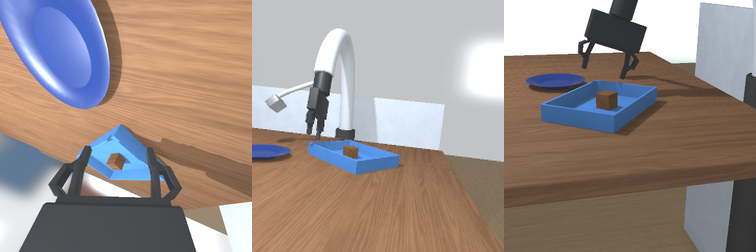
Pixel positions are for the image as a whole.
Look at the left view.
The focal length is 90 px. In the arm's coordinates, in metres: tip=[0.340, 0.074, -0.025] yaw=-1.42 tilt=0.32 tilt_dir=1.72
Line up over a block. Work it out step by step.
Block: pixel (116, 161)
Going straight down, the gripper lands at: (128, 128)
Error right in the picture ≈ -0.019 m
Error up in the picture ≈ -0.097 m
Picture right, in the arm's axes = (cos(yaw), sin(yaw)) = (cos(-1.42), sin(-1.42)) = (0.150, -0.989)
Picture up, in the arm's axes = (-sin(yaw), cos(yaw)) = (0.989, 0.150)
Move = error right × picture right + error up × picture up = -0.019 × (0.150, -0.989) + (-0.097) × (0.989, 0.150) = (-0.099, 0.004) m
Goal = tip + move = (0.340, 0.074) + (-0.099, 0.004) = (0.241, 0.078) m
Distance to move = √((-0.099)² + 0.004²) = 0.099 m
Lined up already (within 0.02 m)? 0.099 ≥ 0.02, so no
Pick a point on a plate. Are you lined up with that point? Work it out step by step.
Plate: pixel (60, 47)
Going straight down, the gripper lands at: (128, 128)
Error right in the picture ≈ -0.093 m
Error up in the picture ≈ 0.116 m
Picture right, in the arm's axes = (cos(yaw), sin(yaw)) = (cos(-1.42), sin(-1.42)) = (0.150, -0.989)
Picture up, in the arm's axes = (-sin(yaw), cos(yaw)) = (0.989, 0.150)
Move = error right × picture right + error up × picture up = -0.093 × (0.150, -0.989) + 0.116 × (0.989, 0.150) = (0.101, 0.109) m
Goal = tip + move = (0.340, 0.074) + (0.101, 0.109) = (0.441, 0.183) m
Distance to move = √(0.101² + 0.109²) = 0.149 m
Lined up (within 0.02 m)? 0.149 ≥ 0.02, so no
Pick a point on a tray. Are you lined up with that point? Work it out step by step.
Tray: pixel (114, 147)
Going straight down, the gripper lands at: (128, 128)
Error right in the picture ≈ -0.034 m
Error up in the picture ≈ -0.075 m
Picture right, in the arm's axes = (cos(yaw), sin(yaw)) = (cos(-1.42), sin(-1.42)) = (0.150, -0.989)
Picture up, in the arm's axes = (-sin(yaw), cos(yaw)) = (0.989, 0.150)
Move = error right × picture right + error up × picture up = -0.034 × (0.150, -0.989) + (-0.075) × (0.989, 0.150) = (-0.079, 0.022) m
Goal = tip + move = (0.340, 0.074) + (-0.079, 0.022) = (0.261, 0.096) m
Distance to move = √((-0.079)² + 0.022²) = 0.082 m
Lined up (within 0.02 m)? 0.082 ≥ 0.02, so no
